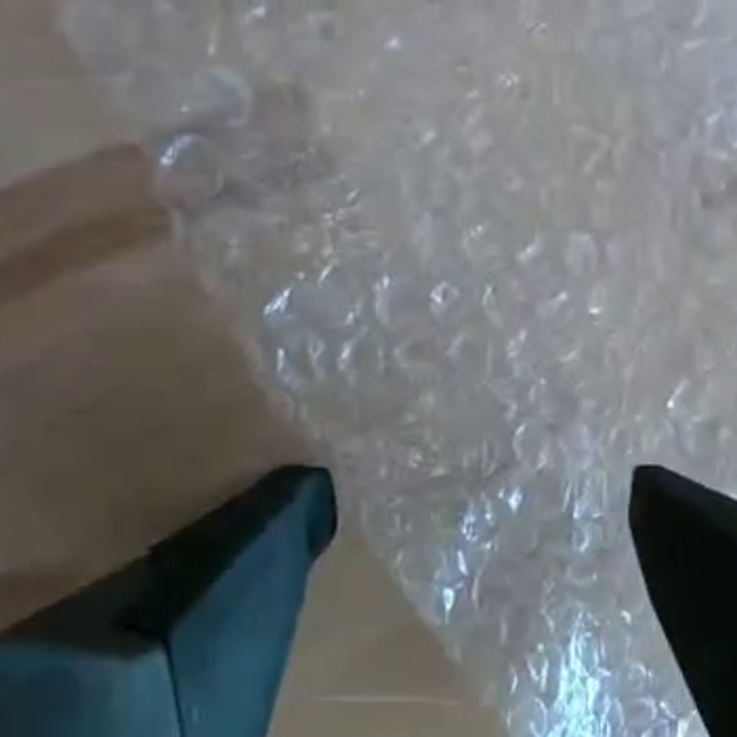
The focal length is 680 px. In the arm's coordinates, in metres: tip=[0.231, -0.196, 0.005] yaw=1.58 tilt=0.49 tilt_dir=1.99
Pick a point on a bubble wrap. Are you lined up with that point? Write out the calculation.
Bubble wrap: at (599, 234)
Going straight down, the gripper lands at: (456, 490)
Offset right in the picture: about 0.027 m
Offset up in the picture: about 0.044 m
Picture right, in the arm's axes = (cos(yaw), sin(yaw)) = (cos(1.58), sin(1.58)) = (-0.009, 1.000)
Picture up, in the arm's axes = (-sin(yaw), cos(yaw)) = (-1.000, -0.009)
Move = offset right * picture right + offset up * picture up = 0.027 * (-0.009, 1.000) + 0.044 * (-1.000, -0.009) = (-0.044, 0.027) m
New position = tip + move = (0.231, -0.196) + (-0.044, 0.027) = (0.187, -0.169) m
Distance to move = sqrt((-0.044)^2 + 0.027^2) = 0.052 m
Lined up (within 0.02 m)? 0.052 >= 0.02, so no
